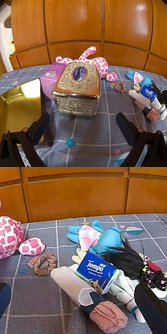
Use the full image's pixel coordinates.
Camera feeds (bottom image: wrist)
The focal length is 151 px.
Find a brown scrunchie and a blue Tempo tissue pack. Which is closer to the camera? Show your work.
Brown scrunchie: pixel (44, 261), depth ~ 37.5 cm
Blue Tempo tissue pack: pixel (97, 272), depth ~ 27.2 cm
Depths: 27.2 < 37.5
Answer: blue Tempo tissue pack
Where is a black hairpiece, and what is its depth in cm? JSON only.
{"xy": [124, 261], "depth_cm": 30.2}
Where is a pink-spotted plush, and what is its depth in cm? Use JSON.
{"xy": [2, 232], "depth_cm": 32.5}
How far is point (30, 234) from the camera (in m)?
0.483
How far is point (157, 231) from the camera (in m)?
0.479
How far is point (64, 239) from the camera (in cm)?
45.8
